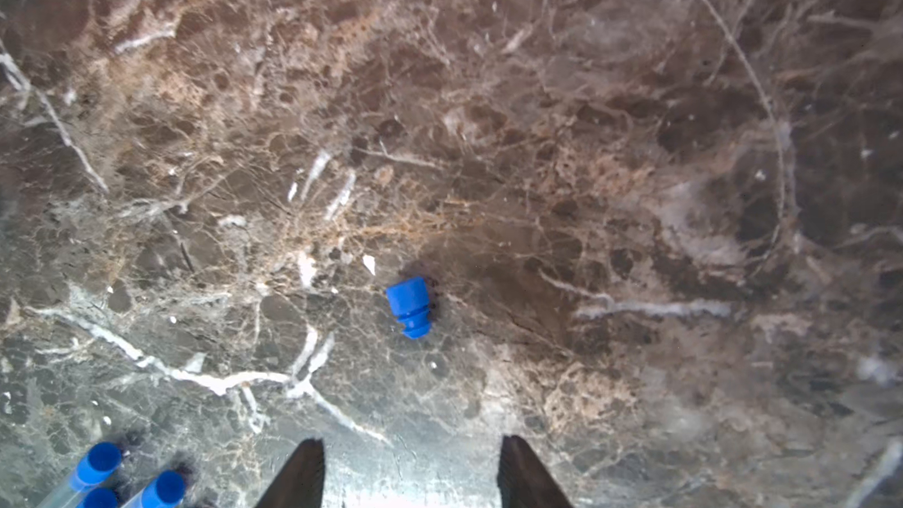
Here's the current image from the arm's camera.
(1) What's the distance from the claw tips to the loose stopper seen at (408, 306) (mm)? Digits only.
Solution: 56
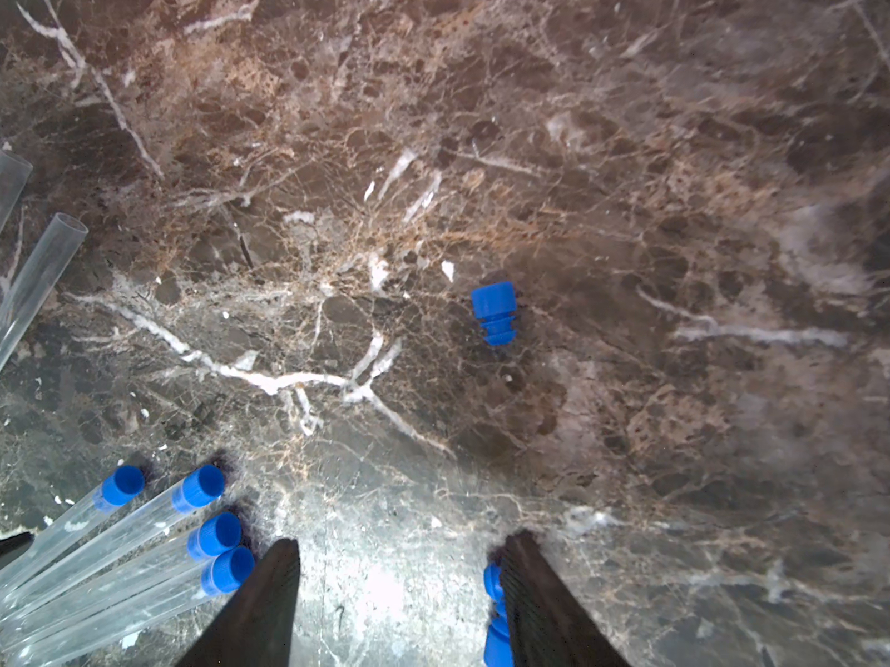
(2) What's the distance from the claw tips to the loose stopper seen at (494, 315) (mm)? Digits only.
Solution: 82
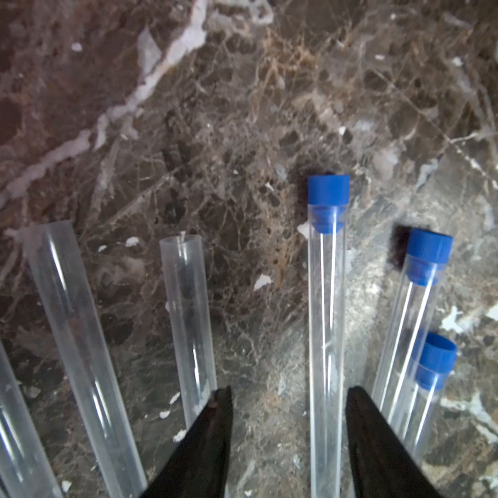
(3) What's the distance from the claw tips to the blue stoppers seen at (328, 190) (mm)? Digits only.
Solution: 70
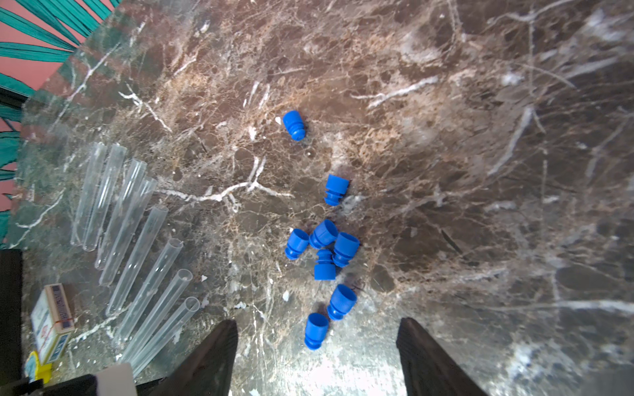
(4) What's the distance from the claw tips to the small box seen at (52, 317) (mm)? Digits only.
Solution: 445
